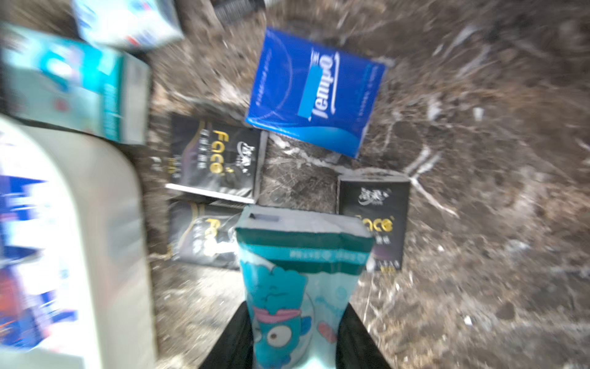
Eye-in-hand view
i need the depth for the surface at (423, 238)
Give it in inches.
=> 6.5 inches.
i need the depth for the blue pack at pixel (316, 93)
Give it in inches.
=> 4.9 inches.
i need the depth for the teal pack at pixel (300, 255)
Give it in inches.
=> 2.5 inches.
i need the depth for the surface at (419, 163)
Give it in inches.
=> 6.1 inches.
i need the depth for the surface at (491, 79)
Give it in inches.
=> 5.5 inches.
i need the depth for the surface at (480, 251)
Give it in inches.
=> 6.5 inches.
Going by depth from the camera, is the surface at (335, 171) the nearer one relative to the surface at (449, 356)?
=> Yes.
does the surface at (112, 25) exceed 2.2 inches in distance from the camera
=> Yes.
